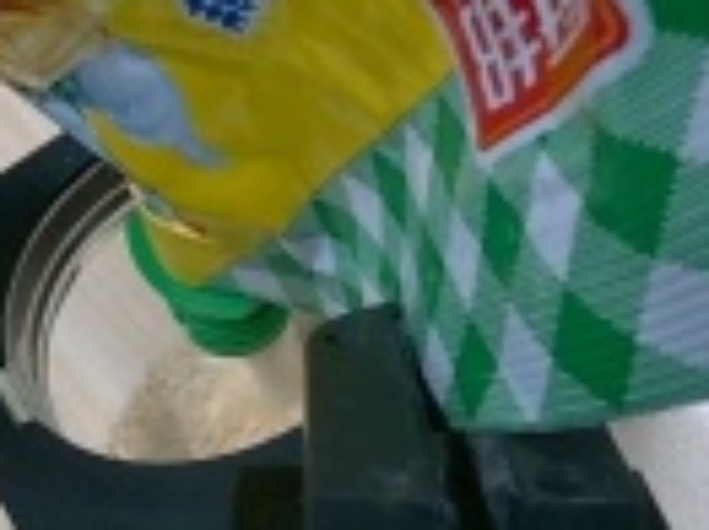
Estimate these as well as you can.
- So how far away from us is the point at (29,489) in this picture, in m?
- 0.122 meters
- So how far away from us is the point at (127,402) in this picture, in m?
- 0.236 meters
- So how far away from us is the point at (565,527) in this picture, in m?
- 0.077 meters
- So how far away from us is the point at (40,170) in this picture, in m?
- 0.164 meters
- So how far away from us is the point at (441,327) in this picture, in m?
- 0.091 meters
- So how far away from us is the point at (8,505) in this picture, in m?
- 0.122 meters
